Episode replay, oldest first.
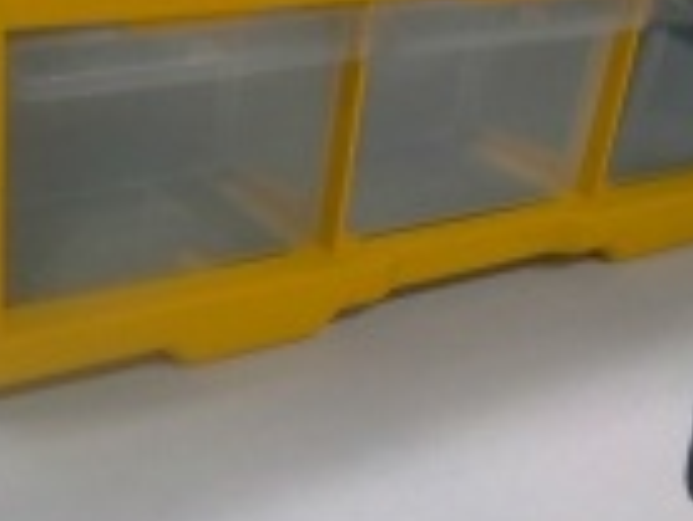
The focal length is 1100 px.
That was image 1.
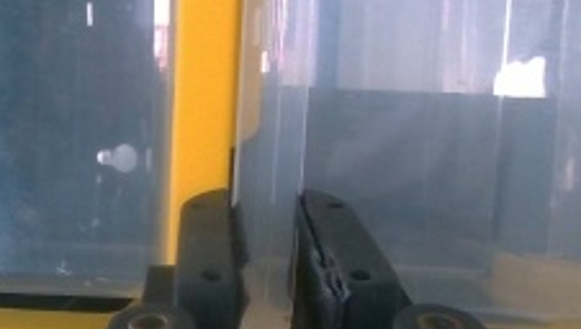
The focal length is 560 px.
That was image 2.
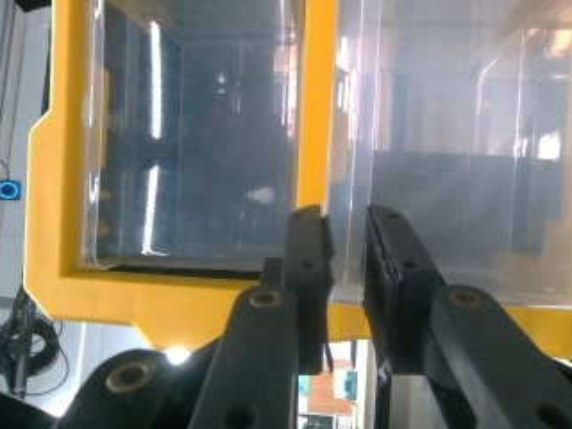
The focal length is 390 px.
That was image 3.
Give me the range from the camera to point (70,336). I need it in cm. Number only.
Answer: 183.5
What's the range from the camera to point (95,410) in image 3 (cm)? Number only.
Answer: 5.3
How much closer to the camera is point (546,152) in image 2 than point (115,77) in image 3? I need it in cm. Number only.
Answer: 5.2
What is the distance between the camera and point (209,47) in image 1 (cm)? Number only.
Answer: 29.5
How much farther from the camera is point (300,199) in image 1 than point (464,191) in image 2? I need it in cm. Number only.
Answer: 25.2
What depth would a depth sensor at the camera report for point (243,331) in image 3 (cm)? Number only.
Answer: 6.3
